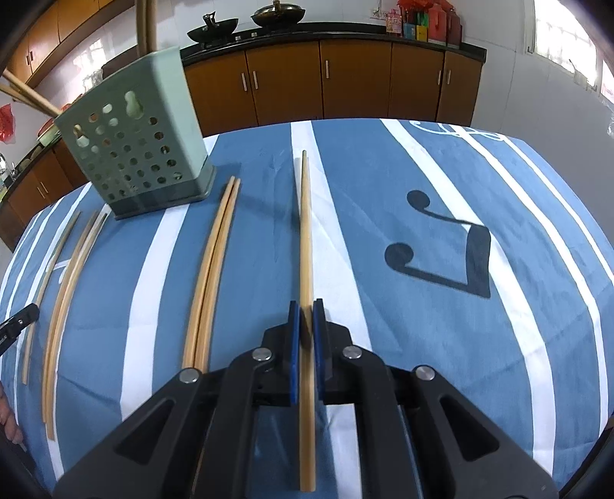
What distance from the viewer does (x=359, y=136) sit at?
25.9 cm

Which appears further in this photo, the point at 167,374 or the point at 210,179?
the point at 210,179

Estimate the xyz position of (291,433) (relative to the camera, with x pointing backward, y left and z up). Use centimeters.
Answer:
(-8.8, 0.7, -8.8)

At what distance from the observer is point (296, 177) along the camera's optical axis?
0.21 metres

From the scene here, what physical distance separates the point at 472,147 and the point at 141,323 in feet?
1.38

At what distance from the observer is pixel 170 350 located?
0.381 ft

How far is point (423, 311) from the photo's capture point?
12.2 centimetres

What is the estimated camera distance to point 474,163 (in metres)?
0.22

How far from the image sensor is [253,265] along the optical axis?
0.496 ft

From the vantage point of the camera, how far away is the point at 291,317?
0.336 feet

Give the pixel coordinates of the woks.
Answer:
(272, 17)

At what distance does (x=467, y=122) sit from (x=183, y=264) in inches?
76.32

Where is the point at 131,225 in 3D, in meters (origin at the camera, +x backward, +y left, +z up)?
(-0.191, 0.177, 0.026)

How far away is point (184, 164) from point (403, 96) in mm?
1449

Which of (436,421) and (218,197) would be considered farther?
(218,197)

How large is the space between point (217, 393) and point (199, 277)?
9.2 centimetres

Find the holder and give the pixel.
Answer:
(134, 130)

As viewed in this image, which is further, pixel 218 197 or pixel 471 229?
pixel 218 197

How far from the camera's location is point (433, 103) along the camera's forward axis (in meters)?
1.15
